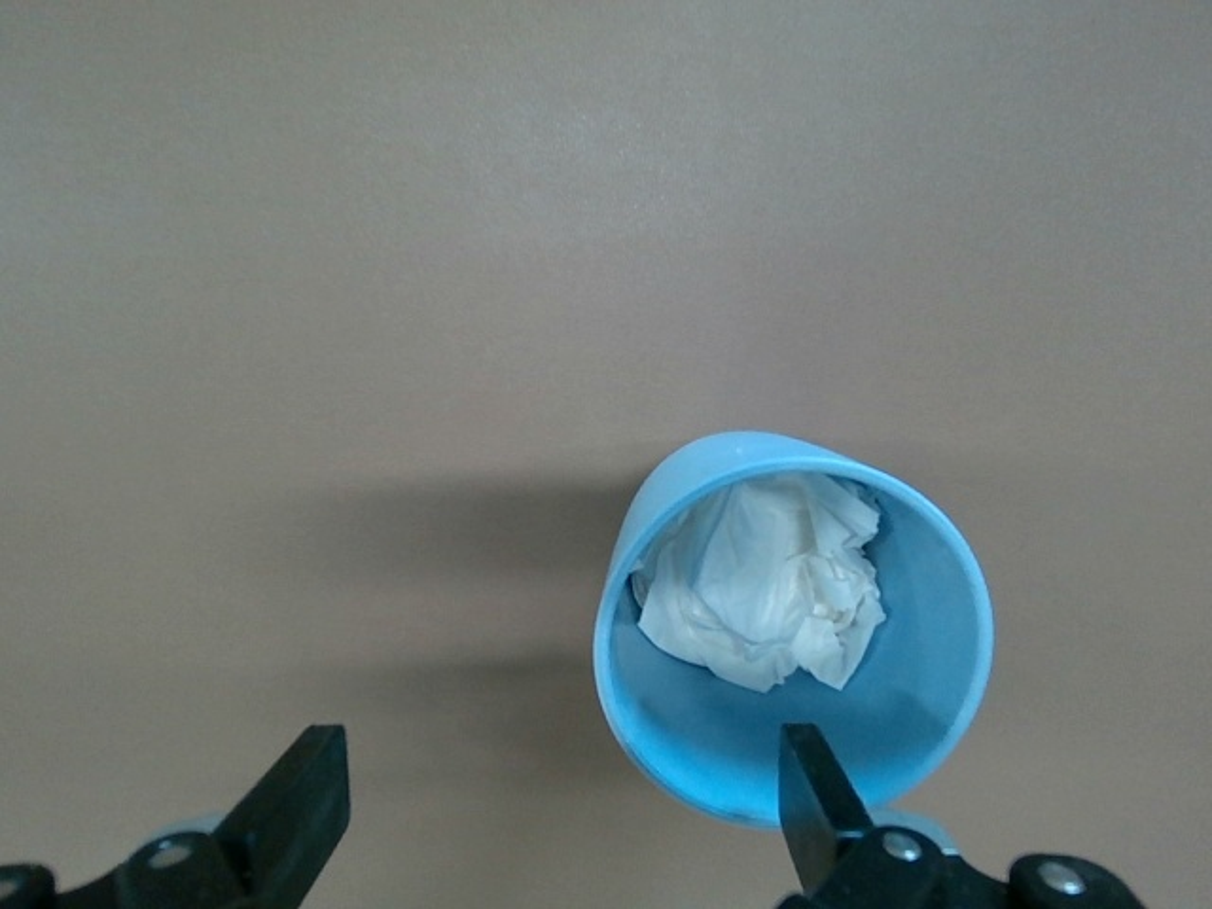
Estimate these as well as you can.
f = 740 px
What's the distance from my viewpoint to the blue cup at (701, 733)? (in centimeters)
17.9 centimeters
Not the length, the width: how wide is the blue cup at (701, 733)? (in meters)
0.077 meters
